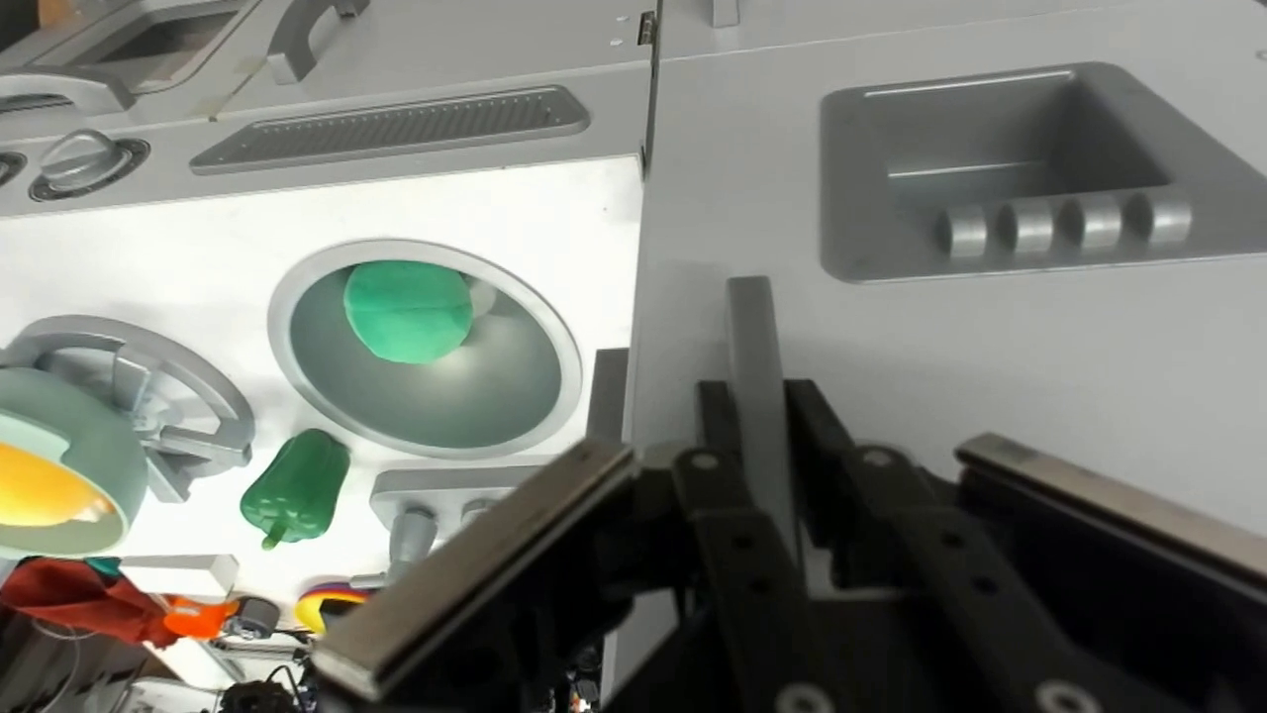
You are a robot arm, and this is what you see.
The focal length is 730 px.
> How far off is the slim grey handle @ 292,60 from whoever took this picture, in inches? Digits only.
15.4
